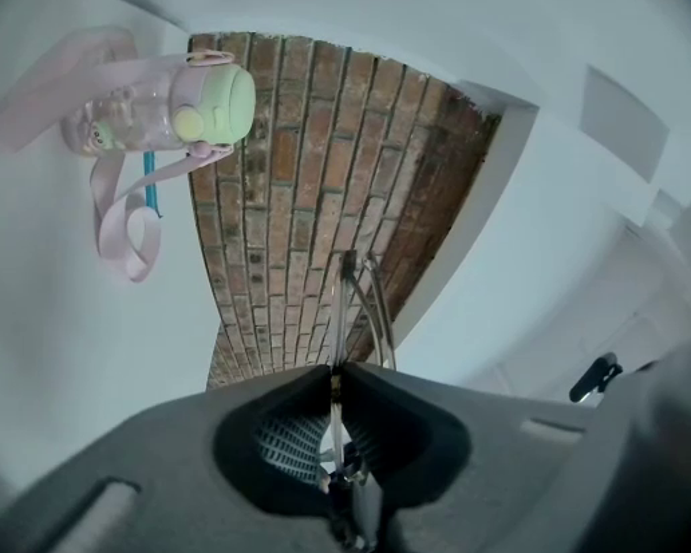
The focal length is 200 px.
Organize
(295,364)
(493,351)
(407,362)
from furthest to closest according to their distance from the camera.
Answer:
(493,351) > (295,364) > (407,362)

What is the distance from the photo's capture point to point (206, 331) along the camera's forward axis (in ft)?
1.79

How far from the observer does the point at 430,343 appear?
33.38 inches

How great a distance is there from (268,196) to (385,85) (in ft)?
1.16

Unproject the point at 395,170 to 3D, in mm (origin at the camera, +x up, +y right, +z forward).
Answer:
(259, 125, 455)

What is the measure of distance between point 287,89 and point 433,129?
339mm

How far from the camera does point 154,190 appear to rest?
0.23 metres

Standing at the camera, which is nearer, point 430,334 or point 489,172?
point 489,172

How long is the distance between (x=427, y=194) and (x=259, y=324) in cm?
74.6

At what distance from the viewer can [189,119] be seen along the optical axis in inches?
3.72

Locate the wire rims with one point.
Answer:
(366, 305)

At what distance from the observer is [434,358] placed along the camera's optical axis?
3.287ft

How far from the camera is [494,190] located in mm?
395

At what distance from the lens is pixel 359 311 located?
0.85 m

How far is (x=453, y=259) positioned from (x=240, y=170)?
592mm

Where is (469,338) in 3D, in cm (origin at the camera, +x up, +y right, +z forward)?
(-30.9, 61.5, 90.5)

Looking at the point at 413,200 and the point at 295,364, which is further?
the point at 295,364

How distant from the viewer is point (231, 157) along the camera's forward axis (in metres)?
0.35
